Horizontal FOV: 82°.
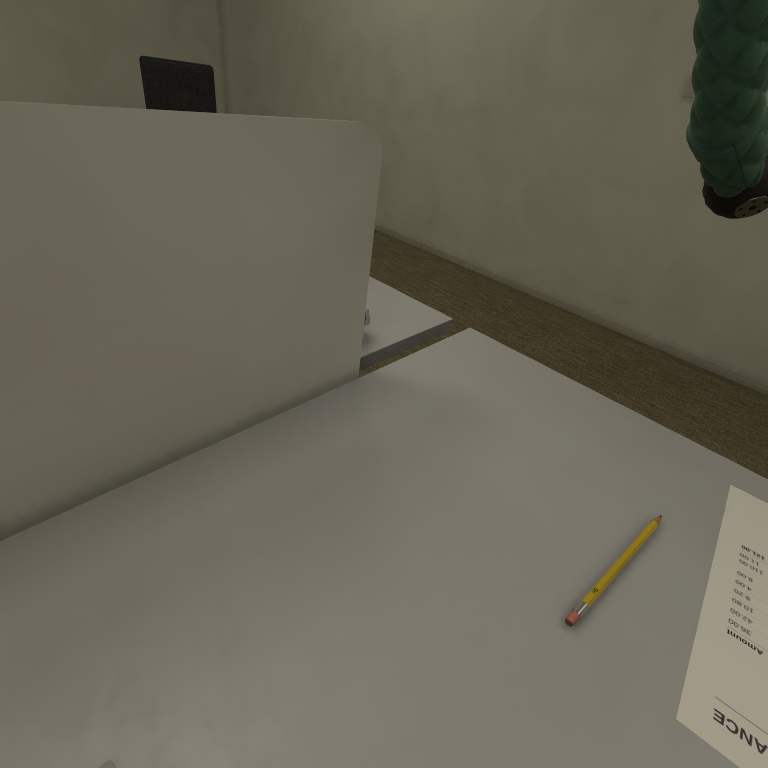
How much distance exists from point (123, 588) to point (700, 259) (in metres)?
2.696

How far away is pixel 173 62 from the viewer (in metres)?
2.708

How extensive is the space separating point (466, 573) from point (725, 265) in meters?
2.494

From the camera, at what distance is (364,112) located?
131.30 inches

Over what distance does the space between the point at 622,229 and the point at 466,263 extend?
1041 mm

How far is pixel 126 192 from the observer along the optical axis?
0.295m

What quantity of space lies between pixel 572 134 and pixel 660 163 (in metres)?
0.492

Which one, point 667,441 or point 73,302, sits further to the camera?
point 667,441

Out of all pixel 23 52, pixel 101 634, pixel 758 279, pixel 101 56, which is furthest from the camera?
pixel 101 56

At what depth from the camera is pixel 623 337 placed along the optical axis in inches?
99.90

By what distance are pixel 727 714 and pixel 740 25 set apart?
2.235ft

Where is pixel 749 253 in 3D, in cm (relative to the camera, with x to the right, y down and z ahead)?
(171.6, -61.3, 205.5)

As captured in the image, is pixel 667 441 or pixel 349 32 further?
pixel 349 32

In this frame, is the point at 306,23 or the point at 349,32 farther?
the point at 306,23

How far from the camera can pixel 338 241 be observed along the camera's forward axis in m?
0.450

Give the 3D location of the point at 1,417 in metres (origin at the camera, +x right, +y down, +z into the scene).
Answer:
(-0.268, 0.023, 0.307)

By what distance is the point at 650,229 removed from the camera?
229.9cm

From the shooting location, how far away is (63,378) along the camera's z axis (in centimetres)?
32.4

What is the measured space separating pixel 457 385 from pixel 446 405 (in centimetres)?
5.1

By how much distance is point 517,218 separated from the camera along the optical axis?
278.1cm

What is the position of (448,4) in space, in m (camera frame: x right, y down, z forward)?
(0.387, -2.277, 2.625)

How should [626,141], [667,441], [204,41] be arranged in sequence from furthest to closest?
[204,41] > [626,141] > [667,441]

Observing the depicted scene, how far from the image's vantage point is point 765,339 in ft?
6.964
